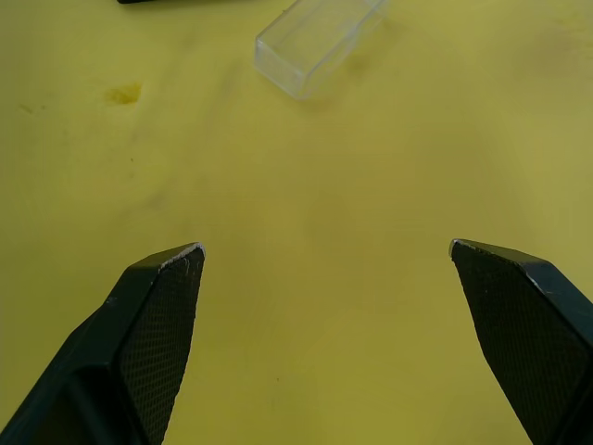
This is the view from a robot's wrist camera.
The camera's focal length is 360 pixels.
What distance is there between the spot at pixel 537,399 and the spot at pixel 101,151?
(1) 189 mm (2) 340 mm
1

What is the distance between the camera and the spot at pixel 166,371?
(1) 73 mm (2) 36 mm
1

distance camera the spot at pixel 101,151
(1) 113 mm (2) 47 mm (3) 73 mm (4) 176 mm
4

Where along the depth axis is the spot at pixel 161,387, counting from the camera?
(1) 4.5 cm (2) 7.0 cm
2

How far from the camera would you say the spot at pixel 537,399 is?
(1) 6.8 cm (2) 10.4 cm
1

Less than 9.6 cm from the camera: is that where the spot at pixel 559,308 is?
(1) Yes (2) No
1

